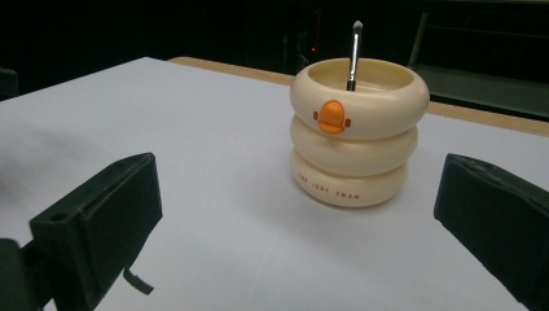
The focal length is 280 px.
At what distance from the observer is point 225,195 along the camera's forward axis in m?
0.25

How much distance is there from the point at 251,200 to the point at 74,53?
4.135 feet

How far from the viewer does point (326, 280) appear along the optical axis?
0.595 ft

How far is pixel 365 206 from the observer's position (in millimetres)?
232

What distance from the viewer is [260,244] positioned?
207mm

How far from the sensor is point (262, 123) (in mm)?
360

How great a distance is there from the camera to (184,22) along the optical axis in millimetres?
1395

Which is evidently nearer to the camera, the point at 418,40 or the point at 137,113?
the point at 137,113

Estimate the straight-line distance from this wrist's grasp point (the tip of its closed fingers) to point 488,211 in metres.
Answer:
0.06

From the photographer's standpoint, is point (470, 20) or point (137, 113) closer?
point (137, 113)

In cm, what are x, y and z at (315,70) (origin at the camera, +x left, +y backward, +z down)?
(-3.4, -23.0, -6.9)

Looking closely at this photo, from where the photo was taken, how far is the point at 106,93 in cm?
45.4

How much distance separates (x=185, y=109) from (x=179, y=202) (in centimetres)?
19.4

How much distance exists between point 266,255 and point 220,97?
0.969ft

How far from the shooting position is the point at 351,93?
0.597 feet

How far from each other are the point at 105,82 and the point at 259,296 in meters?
0.49

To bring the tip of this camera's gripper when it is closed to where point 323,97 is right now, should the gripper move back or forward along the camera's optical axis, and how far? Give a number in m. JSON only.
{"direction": "forward", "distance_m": 0.076}

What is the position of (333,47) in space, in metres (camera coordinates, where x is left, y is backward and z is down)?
(-0.378, -1.785, -0.687)

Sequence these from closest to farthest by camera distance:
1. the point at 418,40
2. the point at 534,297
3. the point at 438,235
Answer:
the point at 534,297 < the point at 438,235 < the point at 418,40

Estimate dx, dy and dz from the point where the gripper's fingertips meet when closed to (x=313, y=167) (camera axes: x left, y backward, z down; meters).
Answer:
(-0.023, -0.110, 0.003)

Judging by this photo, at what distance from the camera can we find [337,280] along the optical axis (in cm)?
18.1

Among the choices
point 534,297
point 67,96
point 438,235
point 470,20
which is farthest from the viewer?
point 470,20

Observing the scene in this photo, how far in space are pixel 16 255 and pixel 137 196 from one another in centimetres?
2.7

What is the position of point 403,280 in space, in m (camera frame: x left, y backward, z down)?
(-0.083, -0.179, 0.080)

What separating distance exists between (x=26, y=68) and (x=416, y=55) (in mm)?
1706

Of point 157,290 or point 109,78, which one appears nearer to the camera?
point 157,290

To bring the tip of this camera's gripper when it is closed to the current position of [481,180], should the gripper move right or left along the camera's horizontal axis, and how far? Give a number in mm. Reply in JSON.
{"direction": "right", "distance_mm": 46}
